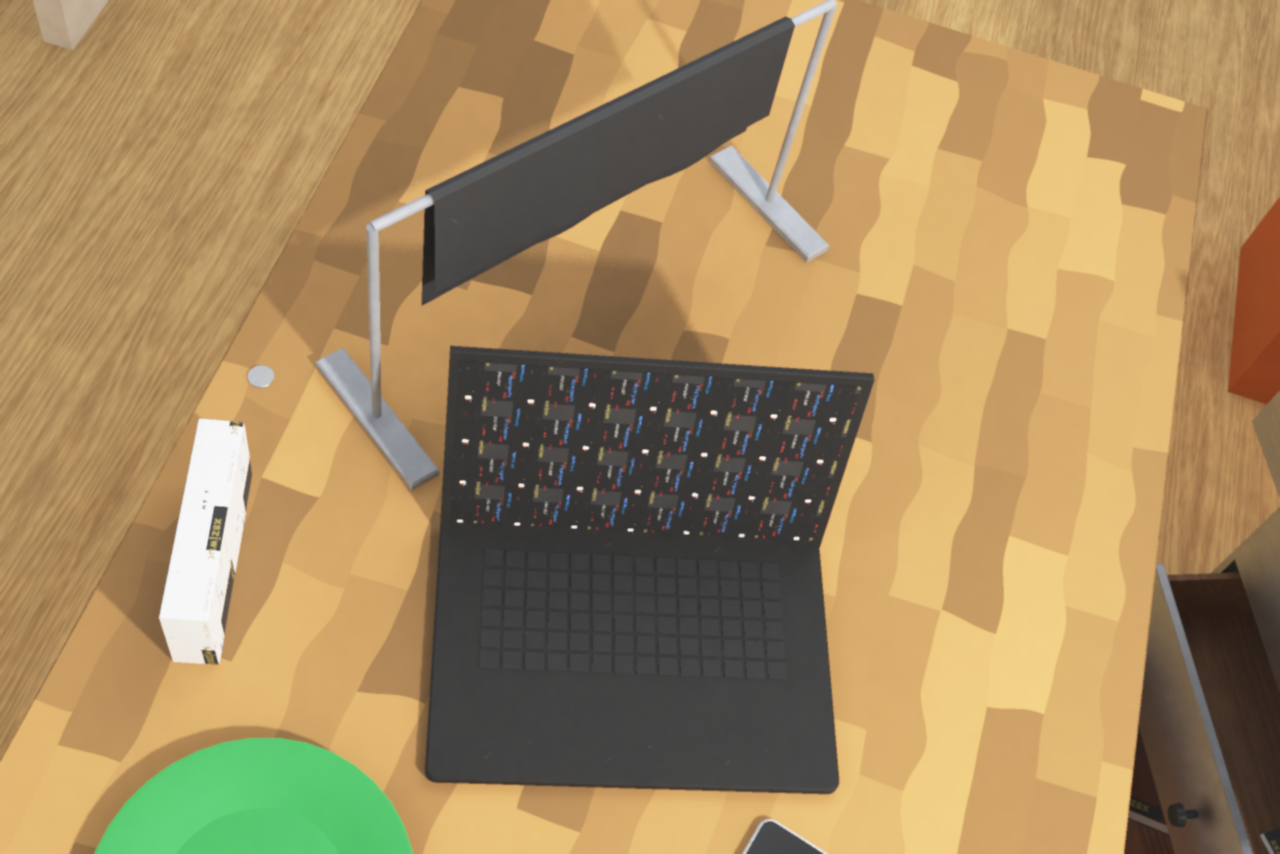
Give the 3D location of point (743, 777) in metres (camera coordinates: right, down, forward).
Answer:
(0.085, 0.289, 1.243)

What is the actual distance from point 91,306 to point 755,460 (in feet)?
4.093

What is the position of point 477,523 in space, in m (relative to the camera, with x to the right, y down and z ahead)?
(-0.143, 0.085, 1.323)

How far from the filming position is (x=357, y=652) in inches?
49.87

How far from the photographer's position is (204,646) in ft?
3.977

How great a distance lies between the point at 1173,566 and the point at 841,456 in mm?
1076

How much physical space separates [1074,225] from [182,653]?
1020 mm

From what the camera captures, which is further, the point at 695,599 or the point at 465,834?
the point at 695,599

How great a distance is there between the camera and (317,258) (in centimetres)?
147.3

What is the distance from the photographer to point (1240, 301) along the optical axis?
2.417m

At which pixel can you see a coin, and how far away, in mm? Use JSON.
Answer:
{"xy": [260, 376], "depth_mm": 1392}

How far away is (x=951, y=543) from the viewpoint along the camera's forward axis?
1.402 metres

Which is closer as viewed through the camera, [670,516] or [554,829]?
[554,829]

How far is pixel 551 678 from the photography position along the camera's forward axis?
1265 millimetres

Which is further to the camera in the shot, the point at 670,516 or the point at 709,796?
the point at 670,516

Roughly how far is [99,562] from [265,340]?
0.681 meters

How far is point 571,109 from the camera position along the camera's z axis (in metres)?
1.621

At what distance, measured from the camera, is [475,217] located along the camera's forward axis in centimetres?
121.7

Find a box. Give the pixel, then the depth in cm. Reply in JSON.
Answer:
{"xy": [207, 543], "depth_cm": 120.3}
